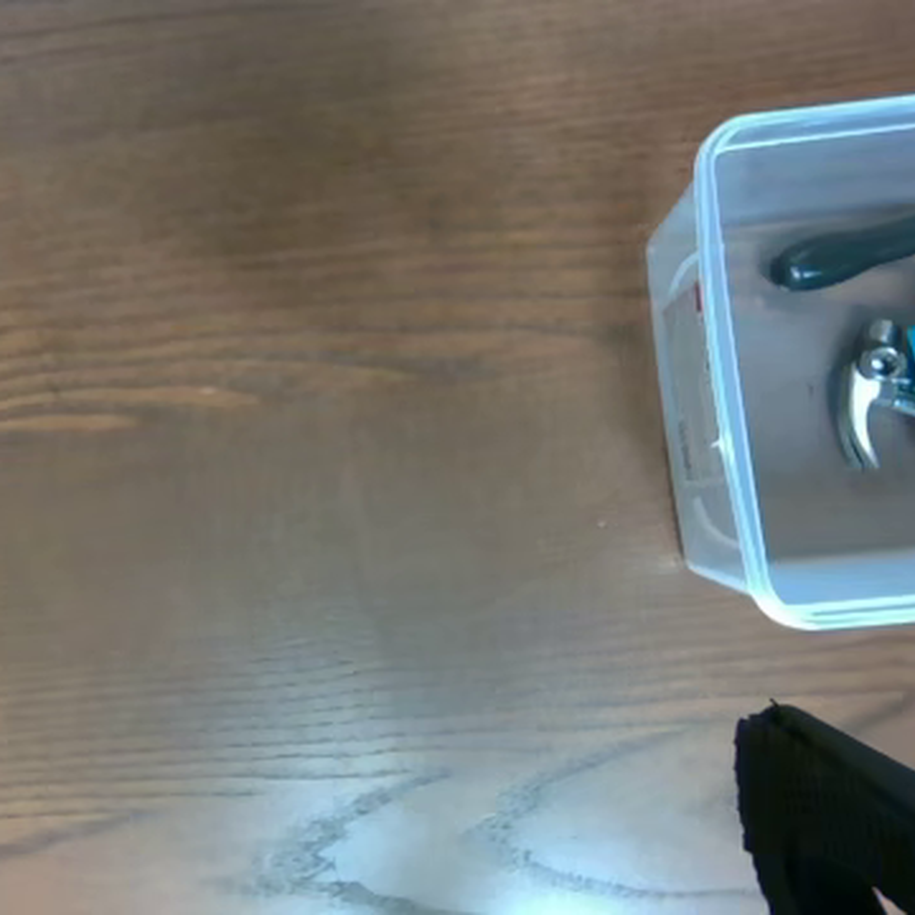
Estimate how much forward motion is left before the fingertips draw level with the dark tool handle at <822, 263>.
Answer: Approx. 302 millimetres
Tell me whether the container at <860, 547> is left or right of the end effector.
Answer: Right
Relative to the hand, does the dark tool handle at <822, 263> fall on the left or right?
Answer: Right
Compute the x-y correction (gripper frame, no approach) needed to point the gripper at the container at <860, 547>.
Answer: Right by 243 millimetres, then down by 133 millimetres
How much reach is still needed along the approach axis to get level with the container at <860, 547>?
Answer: Approx. 255 millimetres
